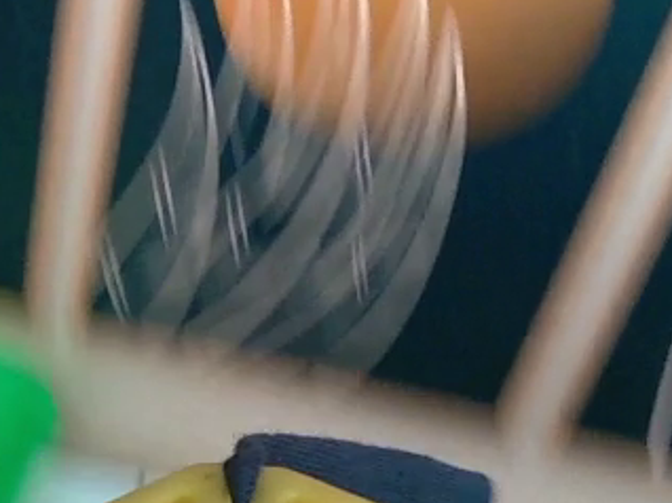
> How far into the scene is the surface at column 227, row 146, counting from the camera?
A) 17.7 cm
B) 91.2 cm
C) 30.6 cm
D) 52.8 cm
D) 52.8 cm
> What distance separates the surface at column 239, row 309 from the camera?
A) 266.5 cm
B) 569.4 cm
C) 124.7 cm
D) 58.4 cm
D) 58.4 cm
> Distance of the surface at column 212, row 225 from the lens?
A) 55.3 cm
B) 108.7 cm
A) 55.3 cm
> I need to know which of the surface at column 267, row 87 and the surface at column 664, row 459 is farther from the camera.
A) the surface at column 664, row 459
B) the surface at column 267, row 87
A) the surface at column 664, row 459
